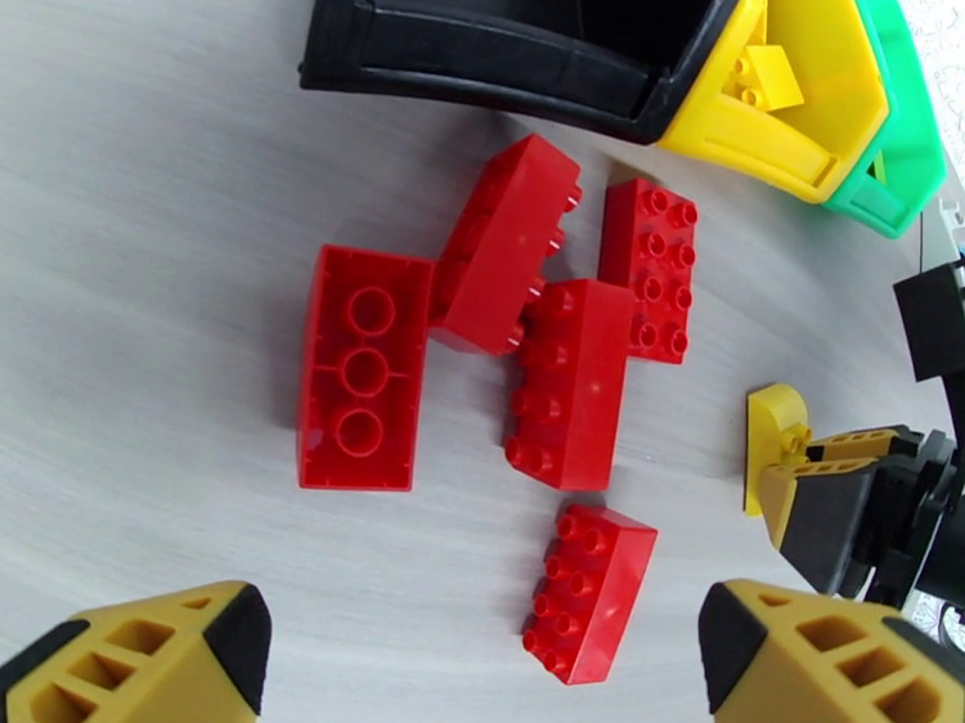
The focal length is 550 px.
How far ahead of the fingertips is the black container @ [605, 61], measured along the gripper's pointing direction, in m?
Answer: 0.110 metres
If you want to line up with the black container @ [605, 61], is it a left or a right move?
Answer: right
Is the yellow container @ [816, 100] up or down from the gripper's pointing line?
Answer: up
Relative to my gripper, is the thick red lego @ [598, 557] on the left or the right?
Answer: right
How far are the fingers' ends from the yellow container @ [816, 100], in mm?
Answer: 272 millimetres
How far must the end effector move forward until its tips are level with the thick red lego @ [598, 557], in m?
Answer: 0.067 metres
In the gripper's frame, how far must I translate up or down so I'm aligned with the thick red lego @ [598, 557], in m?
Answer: 0.054 metres down
